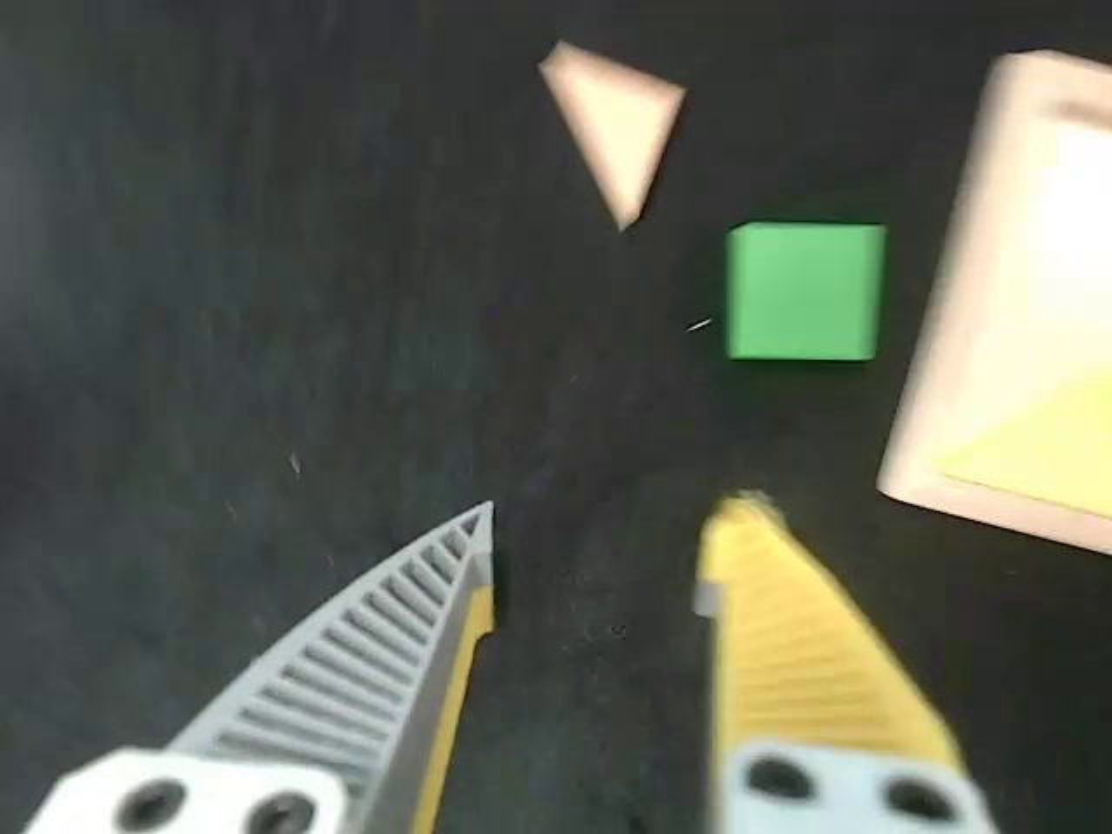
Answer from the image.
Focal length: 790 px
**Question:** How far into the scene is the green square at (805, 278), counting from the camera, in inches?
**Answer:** Approximately 8.3 in.

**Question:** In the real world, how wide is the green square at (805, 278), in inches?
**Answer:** Approximately 1.6 in.

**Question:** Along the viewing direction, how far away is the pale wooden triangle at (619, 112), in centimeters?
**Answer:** Approximately 21.1 cm.

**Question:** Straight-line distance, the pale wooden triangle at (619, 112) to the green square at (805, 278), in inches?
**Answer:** Approximately 2.6 in.

